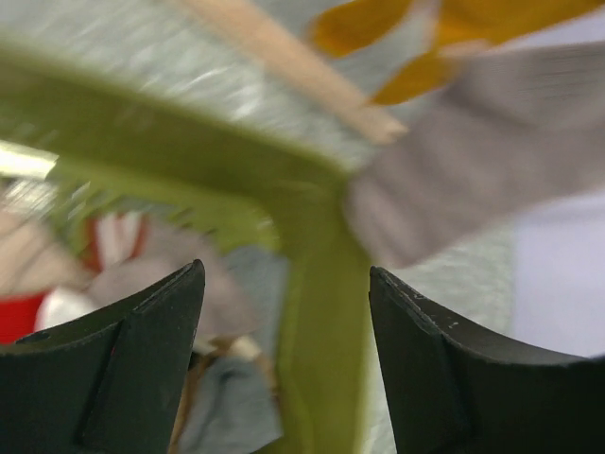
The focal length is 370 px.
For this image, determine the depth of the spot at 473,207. 21.8 cm
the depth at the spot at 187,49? 38.7 cm
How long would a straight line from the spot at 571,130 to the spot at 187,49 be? 35.9 cm
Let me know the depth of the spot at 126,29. 35.3 cm
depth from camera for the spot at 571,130 16.4 cm
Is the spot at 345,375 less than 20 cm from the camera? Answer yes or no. No
